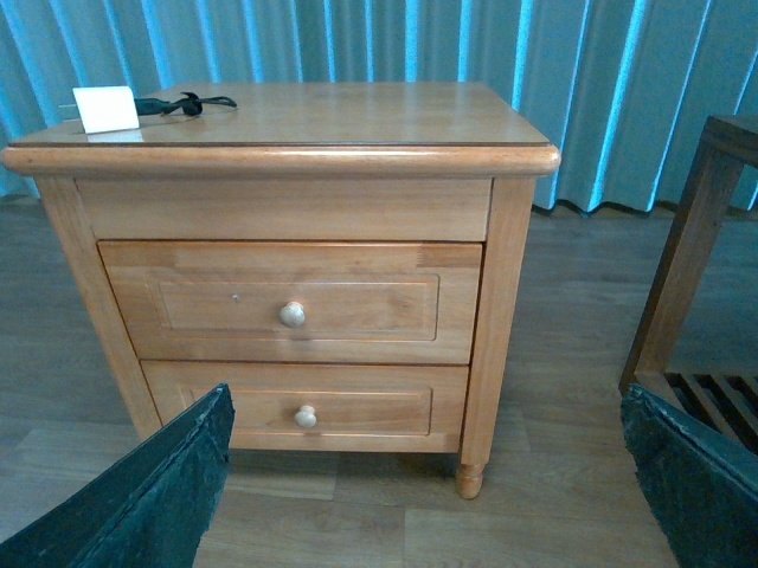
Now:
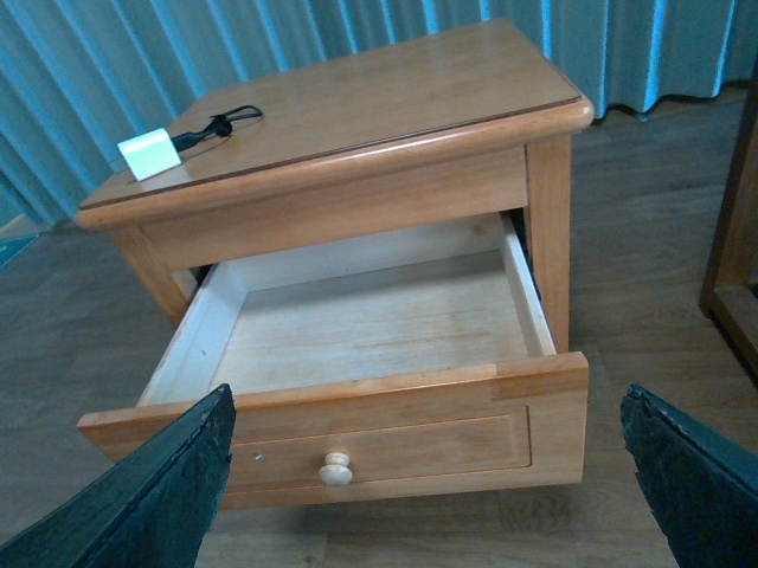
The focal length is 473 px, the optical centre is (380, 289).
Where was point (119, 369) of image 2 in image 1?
[4, 359]
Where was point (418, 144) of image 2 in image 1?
[391, 154]
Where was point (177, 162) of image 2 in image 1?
[134, 125]
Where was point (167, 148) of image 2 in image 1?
[128, 104]
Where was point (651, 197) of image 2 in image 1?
[586, 283]
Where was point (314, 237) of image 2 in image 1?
[265, 230]
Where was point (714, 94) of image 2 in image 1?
[648, 209]
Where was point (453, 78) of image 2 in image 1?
[431, 113]
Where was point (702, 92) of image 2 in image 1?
[638, 206]
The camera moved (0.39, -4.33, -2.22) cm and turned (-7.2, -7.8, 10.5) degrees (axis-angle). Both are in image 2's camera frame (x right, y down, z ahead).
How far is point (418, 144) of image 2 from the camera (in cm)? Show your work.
Match in image 1: (391, 154)
Lens distortion: small
Without the rotation = (391, 154) rotated by (7.2, 7.8, -10.5) degrees = (426, 80)
Shift in y = 80 − 144 = -64 px
Pixels from centre = 80 − 289 = -209 px
Depth = (focal length × move down − pixels from centre × move ahead) ÷ shift = (473 × (-4.33) − (-209) × (-2.22)) ÷ (-64) = (-2048.09 − 463.98) ÷ (-64) = -2512.07 ÷ (-64) = 39.3 cm
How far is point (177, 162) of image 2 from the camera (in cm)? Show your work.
Match in image 1: (134, 125)
Lens distortion: small
Without the rotation = (134, 125) rotated by (7.2, 7.8, -10.5) degrees = (172, 110)
Shift in y = 110 − 162 = -52 px
Pixels from centre = 110 − 289 = -179 px
Depth = (focal length × move down − pixels from centre × move ahead) ÷ shift = (473 × (-4.33) − (-179) × (-2.22)) ÷ (-52) = (-2048.09 − 397.38) ÷ (-52) = -2445.47 ÷ (-52) = 47.0 cm
